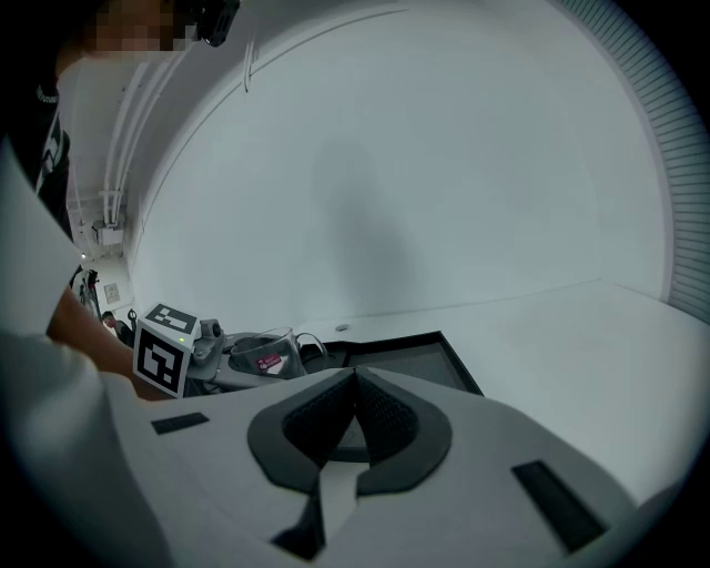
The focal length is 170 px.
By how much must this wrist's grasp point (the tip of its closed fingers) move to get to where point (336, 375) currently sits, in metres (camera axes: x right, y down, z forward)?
(-0.004, 0.001, -0.015)

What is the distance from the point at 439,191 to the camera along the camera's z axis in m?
0.416

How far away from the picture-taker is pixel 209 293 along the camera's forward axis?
84.5cm

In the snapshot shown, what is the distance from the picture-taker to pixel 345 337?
45.2 centimetres

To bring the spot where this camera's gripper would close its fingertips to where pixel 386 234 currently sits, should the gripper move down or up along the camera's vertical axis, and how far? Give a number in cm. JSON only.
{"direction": "up", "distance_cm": 20.2}

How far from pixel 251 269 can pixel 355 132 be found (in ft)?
2.219

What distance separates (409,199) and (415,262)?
188mm

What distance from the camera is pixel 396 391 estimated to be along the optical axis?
0.069m

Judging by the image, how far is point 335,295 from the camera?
59.2 centimetres

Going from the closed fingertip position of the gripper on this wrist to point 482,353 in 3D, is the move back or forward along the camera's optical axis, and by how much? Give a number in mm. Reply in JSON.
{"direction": "forward", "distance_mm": 147}

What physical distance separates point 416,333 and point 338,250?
0.348 metres

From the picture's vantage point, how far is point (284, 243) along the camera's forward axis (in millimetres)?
600

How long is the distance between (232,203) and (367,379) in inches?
35.54

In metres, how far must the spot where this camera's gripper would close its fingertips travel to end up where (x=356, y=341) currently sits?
0.330

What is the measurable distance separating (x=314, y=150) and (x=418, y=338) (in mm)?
654

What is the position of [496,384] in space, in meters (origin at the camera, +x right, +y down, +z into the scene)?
(0.206, 0.147, 0.181)

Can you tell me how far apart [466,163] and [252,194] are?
783 millimetres

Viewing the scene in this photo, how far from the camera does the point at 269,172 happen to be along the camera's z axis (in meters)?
0.546

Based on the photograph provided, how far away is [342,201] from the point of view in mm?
503

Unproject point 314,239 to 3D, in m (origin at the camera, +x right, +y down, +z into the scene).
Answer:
(-0.142, -0.155, 0.561)

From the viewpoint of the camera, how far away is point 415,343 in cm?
32.7

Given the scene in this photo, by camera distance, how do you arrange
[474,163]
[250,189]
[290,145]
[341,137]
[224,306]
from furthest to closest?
[224,306] > [250,189] > [290,145] > [341,137] > [474,163]

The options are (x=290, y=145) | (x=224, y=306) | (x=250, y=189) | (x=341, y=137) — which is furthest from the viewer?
(x=224, y=306)

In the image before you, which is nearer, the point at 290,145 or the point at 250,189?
the point at 290,145

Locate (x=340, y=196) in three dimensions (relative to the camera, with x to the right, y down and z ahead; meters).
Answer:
(-0.050, -0.278, 0.501)

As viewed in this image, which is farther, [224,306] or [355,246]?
[224,306]

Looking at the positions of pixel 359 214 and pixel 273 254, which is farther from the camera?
pixel 273 254
